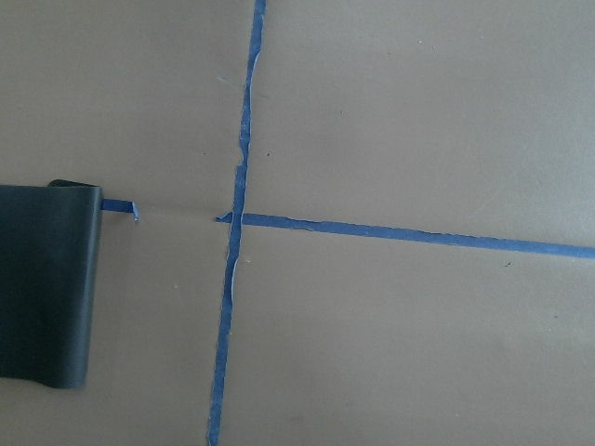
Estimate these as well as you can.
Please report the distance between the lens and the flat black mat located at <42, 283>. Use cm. 35.9 cm.
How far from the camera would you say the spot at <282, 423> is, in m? 0.378 m.
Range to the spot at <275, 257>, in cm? 37.6 cm.
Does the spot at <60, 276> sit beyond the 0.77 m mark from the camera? No.
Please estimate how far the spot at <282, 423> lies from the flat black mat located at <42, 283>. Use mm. 237 mm.
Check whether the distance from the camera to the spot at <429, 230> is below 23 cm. No.
